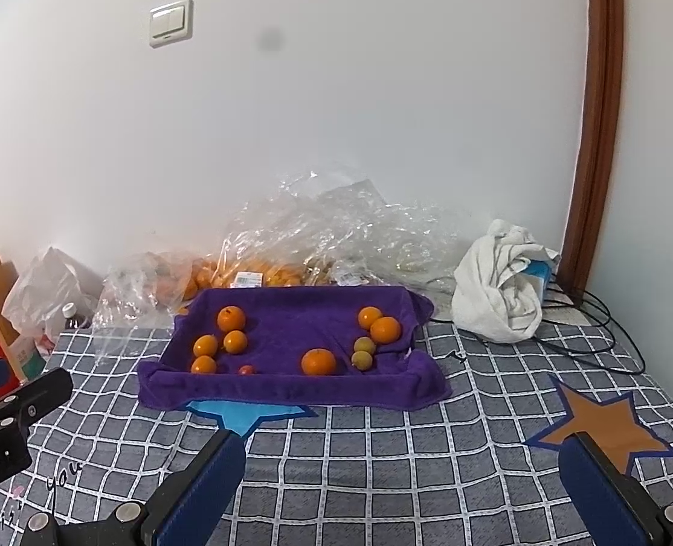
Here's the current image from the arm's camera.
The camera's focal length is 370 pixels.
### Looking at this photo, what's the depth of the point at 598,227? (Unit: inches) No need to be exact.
24 inches

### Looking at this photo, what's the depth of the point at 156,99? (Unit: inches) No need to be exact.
24 inches

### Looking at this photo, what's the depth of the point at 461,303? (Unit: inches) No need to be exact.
20 inches

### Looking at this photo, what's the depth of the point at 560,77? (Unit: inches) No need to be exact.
22 inches

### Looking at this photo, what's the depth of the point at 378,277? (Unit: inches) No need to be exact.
24 inches

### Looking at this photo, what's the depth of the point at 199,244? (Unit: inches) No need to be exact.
29 inches

